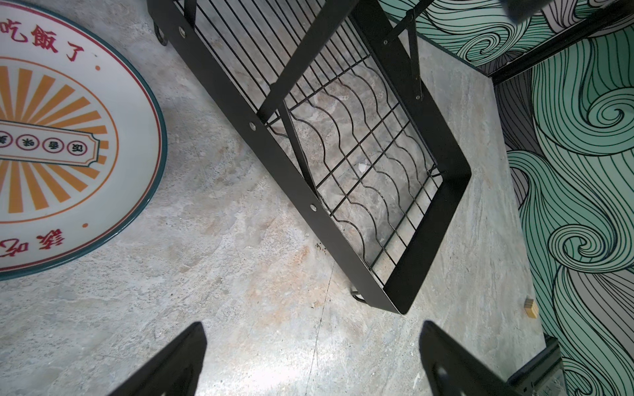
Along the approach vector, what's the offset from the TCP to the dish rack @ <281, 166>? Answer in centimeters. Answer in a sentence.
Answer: The dish rack @ <281, 166> lies ahead of the gripper tips, along the gripper axis, by 15.4cm.
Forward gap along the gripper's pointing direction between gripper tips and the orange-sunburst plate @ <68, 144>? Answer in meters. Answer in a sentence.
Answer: The fingertips would come level with the orange-sunburst plate @ <68, 144> after a forward move of 0.130m.
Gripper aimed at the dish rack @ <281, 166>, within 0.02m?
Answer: No
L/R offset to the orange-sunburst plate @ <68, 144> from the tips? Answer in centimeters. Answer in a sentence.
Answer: The sideways correction needed to align the end effector with the orange-sunburst plate @ <68, 144> is 20.4cm left.
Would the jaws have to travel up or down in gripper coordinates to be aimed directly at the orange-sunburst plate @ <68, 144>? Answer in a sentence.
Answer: For pointing at the orange-sunburst plate @ <68, 144>, the required vertical shift in the gripper's frame is up.
